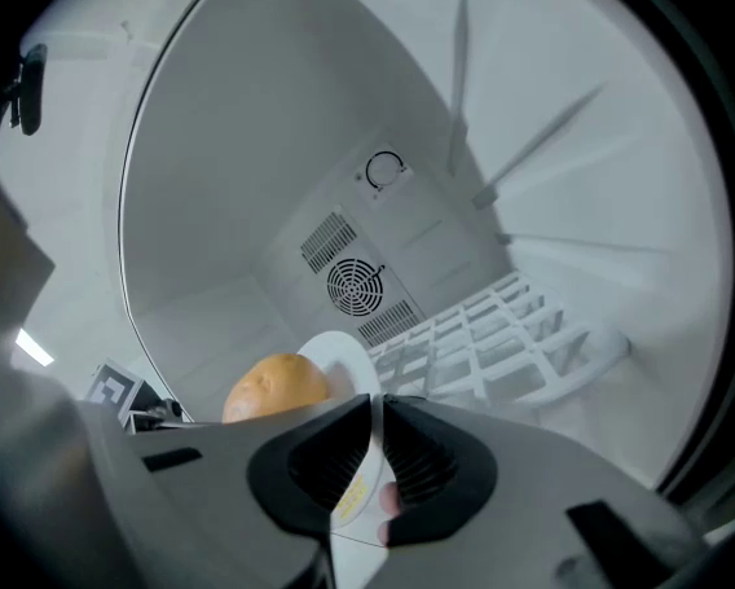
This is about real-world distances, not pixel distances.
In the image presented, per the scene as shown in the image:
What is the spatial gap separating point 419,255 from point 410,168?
101 mm

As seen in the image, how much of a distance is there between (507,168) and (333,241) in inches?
8.59

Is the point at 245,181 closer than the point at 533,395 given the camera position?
No

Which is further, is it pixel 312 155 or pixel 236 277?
pixel 236 277

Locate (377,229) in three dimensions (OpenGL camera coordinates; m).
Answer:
(0.012, 0.080, -0.233)

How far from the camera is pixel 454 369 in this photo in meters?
0.119

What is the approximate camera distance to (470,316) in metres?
0.166

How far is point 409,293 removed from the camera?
0.246 m

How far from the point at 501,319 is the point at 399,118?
22.1cm

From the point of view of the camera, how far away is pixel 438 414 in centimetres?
7.4

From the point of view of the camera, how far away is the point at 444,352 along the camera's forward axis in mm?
145

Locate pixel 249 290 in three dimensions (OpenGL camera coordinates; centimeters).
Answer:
(-21.1, 0.8, -31.8)

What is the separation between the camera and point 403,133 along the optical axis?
179 mm

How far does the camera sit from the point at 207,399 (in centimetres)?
19.2

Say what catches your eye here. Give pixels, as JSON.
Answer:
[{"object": "food", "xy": [278, 388]}, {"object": "plate", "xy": [344, 357]}]

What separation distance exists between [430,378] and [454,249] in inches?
5.88

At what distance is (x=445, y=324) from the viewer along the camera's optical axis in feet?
0.615

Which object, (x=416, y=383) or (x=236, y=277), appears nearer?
(x=416, y=383)
